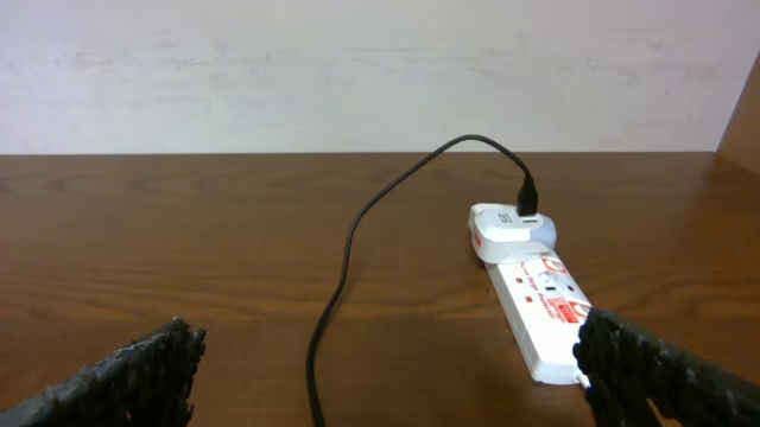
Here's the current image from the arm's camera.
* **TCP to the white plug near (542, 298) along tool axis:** 6.9 inches
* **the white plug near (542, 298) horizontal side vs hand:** right
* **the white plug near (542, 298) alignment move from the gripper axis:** right by 5.1 inches / down by 4.6 inches
